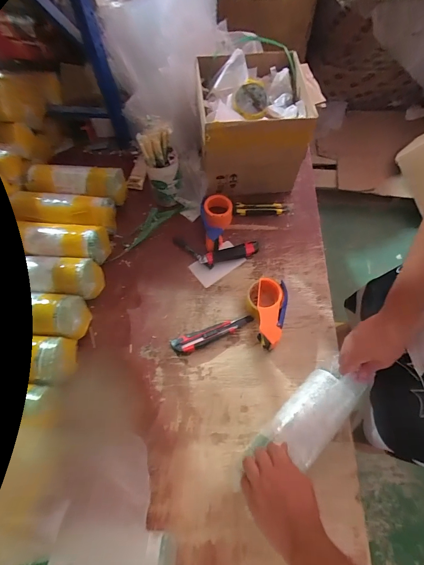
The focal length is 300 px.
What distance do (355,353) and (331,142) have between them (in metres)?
1.688

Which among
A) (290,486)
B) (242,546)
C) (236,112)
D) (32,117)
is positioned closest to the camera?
(290,486)

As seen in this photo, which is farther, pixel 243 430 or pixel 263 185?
pixel 263 185

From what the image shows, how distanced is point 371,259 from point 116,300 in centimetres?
139.9

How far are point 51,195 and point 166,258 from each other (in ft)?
1.066

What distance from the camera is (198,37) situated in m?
0.774

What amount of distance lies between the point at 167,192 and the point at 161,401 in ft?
1.691

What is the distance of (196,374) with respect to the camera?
25.23 inches

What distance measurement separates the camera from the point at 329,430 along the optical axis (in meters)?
0.502

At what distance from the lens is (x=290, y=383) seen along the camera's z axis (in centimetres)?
62.1

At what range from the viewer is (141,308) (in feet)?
2.330

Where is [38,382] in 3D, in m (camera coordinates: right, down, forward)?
(-0.337, 0.194, 0.577)

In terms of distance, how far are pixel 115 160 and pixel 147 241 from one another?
13.18 inches

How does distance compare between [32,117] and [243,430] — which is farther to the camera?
[32,117]

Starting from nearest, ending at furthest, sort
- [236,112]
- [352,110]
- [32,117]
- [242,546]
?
[242,546]
[236,112]
[32,117]
[352,110]

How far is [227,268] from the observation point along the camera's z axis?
752 millimetres

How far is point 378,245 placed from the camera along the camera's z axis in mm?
1631

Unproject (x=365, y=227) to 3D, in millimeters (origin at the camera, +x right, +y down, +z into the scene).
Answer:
(917, -329, 1778)

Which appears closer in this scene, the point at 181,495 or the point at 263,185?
the point at 181,495

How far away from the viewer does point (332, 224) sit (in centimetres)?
175.8

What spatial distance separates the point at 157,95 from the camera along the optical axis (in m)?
0.766

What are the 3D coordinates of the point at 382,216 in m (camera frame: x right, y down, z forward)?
(1.007, -0.391, 1.760)

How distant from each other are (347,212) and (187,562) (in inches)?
68.48
